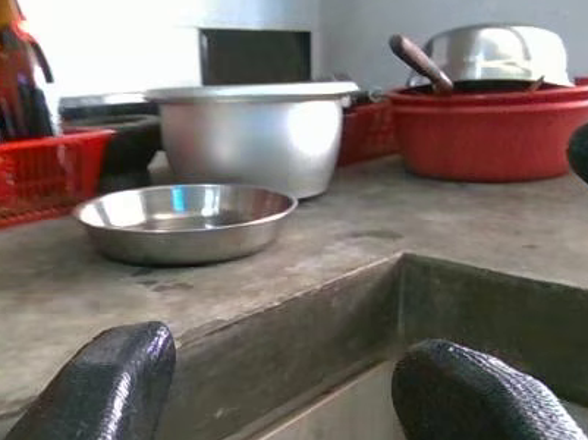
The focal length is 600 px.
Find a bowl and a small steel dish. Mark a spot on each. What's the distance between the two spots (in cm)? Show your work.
Bowl: at (272, 137), depth ~ 60.8 cm
Small steel dish: at (131, 238), depth ~ 44.2 cm
Difference across the image ~ 16.3 cm
Depth difference = 60.8 - 44.2 = 16.6 cm
Distance = sqrt(difference across the image**2 + depth difference**2) = sqrt(16.3**2 + 16.6**2) = 23.3 cm
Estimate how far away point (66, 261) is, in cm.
48.9
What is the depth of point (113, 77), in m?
0.905
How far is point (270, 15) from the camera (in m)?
1.068
